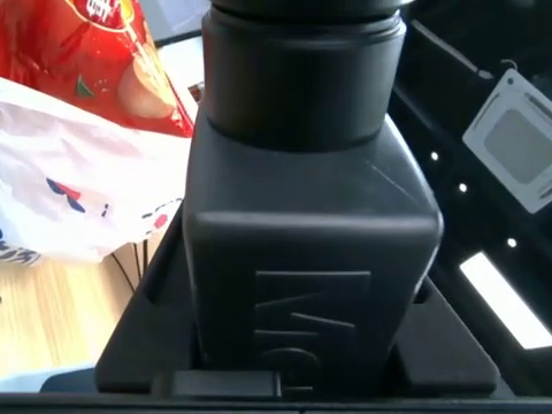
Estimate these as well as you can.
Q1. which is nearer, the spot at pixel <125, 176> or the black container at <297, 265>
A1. black container at <297, 265>

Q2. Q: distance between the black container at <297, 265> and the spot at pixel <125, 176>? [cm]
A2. 17.4

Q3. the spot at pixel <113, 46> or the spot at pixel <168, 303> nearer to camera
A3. spot at pixel <168, 303>

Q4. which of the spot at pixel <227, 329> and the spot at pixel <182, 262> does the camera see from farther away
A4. spot at pixel <182, 262>

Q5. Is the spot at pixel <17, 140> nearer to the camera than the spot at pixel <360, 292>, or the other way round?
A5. spot at pixel <360, 292>

